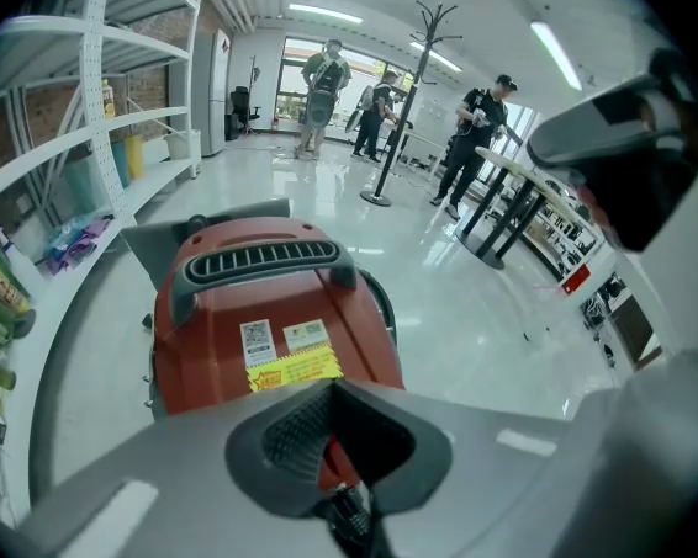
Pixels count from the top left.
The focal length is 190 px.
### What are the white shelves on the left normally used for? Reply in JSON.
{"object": "white shelves", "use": "storing items"}

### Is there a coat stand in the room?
Yes, there is a dark coat stand on the floor.

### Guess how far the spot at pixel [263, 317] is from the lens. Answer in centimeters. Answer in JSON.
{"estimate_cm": 13.4}

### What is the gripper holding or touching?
It doesn't appear to be clearly holding anything.

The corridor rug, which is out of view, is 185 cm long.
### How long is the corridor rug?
185 cm long

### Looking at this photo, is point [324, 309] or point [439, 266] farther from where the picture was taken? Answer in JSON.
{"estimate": "point [439, 266]"}

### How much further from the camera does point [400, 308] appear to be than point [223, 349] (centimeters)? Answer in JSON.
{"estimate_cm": 63.5}

